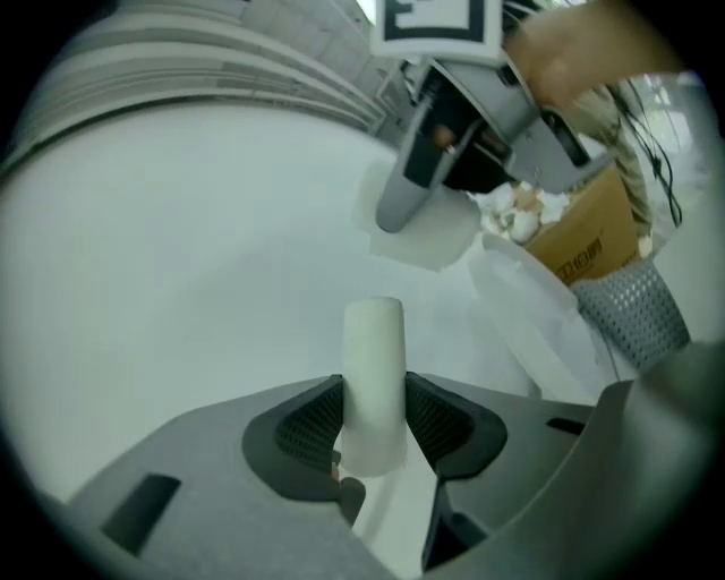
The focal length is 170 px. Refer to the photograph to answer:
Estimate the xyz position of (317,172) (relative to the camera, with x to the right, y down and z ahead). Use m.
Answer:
(-0.132, -0.327, 0.413)

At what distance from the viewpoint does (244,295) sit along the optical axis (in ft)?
0.59

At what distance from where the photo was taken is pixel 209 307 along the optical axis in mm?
148

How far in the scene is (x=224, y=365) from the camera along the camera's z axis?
0.13 meters

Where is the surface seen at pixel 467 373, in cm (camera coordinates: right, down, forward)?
(18.1, 14.9, 26.0)

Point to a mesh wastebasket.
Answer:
[634,312]

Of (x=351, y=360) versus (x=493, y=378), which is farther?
(x=493, y=378)

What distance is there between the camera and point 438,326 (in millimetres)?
292

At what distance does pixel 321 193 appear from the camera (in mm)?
369

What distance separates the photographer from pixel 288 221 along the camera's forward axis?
0.906ft

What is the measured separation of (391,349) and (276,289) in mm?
172

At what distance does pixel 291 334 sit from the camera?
0.19 meters

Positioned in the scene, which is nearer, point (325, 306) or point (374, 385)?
point (374, 385)

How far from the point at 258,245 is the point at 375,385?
0.24 m

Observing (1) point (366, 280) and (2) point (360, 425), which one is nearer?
(2) point (360, 425)

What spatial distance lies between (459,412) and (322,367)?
0.17 meters

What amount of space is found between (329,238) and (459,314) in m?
0.30

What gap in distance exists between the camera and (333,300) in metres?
0.25
